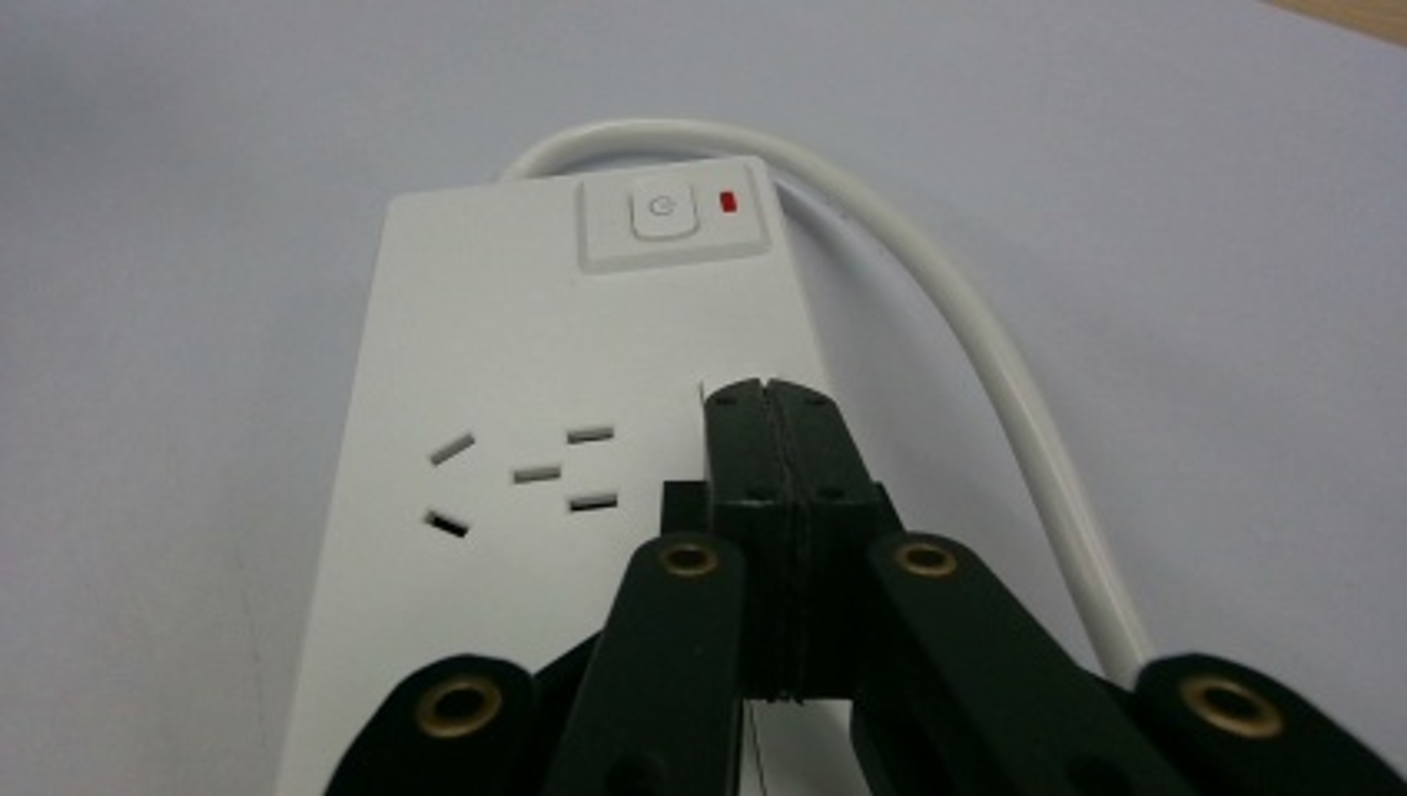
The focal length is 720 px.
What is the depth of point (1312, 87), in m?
0.209
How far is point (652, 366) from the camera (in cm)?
12.7
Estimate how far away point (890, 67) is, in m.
0.223
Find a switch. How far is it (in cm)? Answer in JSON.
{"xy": [662, 194], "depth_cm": 15.0}
